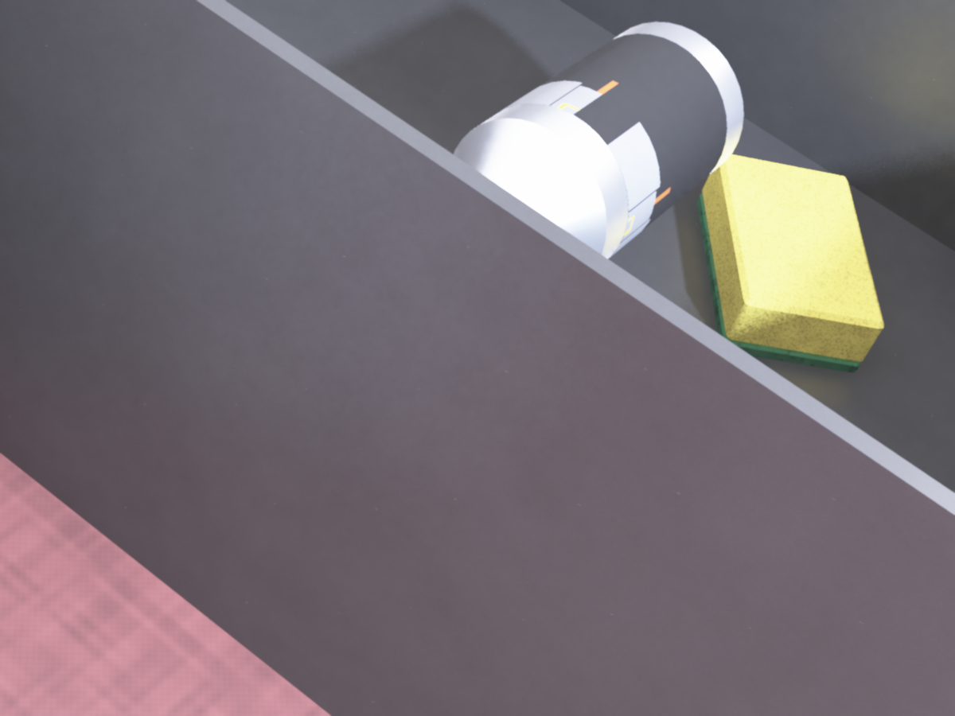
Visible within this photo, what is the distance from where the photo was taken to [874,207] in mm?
805

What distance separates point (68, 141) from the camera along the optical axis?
478 mm

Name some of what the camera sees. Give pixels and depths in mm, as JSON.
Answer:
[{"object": "bottle", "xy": [615, 134], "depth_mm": 607}]

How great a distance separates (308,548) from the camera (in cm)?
51.1

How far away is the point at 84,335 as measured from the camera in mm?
521

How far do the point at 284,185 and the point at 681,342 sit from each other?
11.4cm

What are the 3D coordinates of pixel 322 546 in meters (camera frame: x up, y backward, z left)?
(-0.055, -0.506, 0.045)

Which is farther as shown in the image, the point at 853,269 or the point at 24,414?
the point at 853,269

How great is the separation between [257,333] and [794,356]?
1.005 feet

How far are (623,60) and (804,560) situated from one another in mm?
291

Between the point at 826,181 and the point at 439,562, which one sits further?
the point at 826,181

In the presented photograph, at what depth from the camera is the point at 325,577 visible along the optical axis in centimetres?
51.4

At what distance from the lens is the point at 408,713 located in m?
0.525

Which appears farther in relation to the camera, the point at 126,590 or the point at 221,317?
the point at 126,590

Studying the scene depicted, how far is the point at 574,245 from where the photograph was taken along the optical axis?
1.296 ft

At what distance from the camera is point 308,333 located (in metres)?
0.460

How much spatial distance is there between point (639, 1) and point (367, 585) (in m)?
0.416

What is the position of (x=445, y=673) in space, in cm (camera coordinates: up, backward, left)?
(-9.2, -50.3, 0.9)
